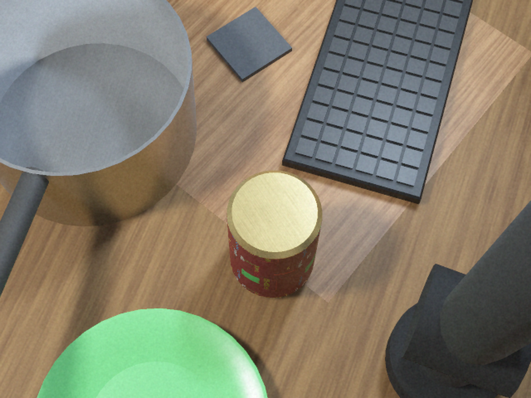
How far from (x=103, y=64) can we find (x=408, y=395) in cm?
42.2

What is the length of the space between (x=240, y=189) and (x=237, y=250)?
0.158 feet

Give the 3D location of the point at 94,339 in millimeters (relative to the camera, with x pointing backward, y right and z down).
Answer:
(-722, -141, 116)

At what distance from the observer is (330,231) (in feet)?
2.563

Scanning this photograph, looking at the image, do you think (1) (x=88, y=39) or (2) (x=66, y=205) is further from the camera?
(1) (x=88, y=39)

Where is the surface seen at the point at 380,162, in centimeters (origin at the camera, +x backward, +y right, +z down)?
(-79.0, 10.4, -3.3)

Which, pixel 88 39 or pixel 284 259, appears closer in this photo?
pixel 284 259

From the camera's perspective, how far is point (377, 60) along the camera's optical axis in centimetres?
83.3

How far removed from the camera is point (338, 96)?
817mm

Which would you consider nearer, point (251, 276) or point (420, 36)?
point (251, 276)

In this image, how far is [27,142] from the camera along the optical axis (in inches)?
31.84

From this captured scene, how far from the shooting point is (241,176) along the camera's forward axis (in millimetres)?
802

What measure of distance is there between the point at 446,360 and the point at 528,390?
6.09 inches

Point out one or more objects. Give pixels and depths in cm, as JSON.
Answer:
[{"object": "tile", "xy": [249, 44], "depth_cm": 85.1}]

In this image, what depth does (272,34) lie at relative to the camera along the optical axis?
2.806 feet

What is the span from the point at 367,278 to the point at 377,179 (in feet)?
0.297

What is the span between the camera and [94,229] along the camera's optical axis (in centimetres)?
78.0

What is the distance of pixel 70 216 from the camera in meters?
0.759
